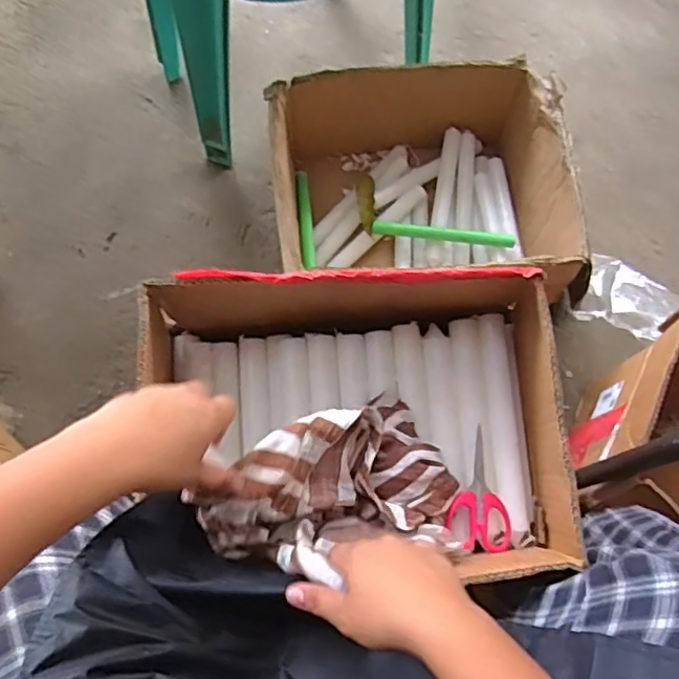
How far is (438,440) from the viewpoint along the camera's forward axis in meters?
0.618

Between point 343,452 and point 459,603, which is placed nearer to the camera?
point 459,603

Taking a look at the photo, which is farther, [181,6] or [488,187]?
[488,187]

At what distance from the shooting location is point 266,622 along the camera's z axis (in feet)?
1.647

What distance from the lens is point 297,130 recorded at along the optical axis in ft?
3.599

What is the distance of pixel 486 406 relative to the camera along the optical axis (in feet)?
2.044

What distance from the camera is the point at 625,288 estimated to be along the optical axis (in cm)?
101.1

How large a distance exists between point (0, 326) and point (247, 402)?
0.657 meters

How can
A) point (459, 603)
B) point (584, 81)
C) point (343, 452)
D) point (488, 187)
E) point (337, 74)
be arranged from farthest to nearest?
1. point (584, 81)
2. point (488, 187)
3. point (337, 74)
4. point (343, 452)
5. point (459, 603)

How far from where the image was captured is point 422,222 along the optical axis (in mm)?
1138

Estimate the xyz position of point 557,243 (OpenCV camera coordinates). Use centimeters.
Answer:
(35.1, -15.4, 100.0)

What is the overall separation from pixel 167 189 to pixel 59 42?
45.3 centimetres

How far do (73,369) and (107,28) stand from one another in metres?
0.747

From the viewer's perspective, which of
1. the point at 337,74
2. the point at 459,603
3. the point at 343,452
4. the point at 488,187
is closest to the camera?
the point at 459,603

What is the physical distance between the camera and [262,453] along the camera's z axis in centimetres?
49.9

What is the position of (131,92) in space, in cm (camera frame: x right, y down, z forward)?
(-41.7, -49.5, 125.0)

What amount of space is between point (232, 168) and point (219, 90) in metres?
0.188

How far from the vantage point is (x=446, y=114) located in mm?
1126

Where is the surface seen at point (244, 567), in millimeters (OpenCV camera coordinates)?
(-78, 188, 515)

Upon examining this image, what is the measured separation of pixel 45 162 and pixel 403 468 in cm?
98.2

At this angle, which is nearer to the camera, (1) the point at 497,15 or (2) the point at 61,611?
(2) the point at 61,611

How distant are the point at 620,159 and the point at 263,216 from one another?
2.351 ft

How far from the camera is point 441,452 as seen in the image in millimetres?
614
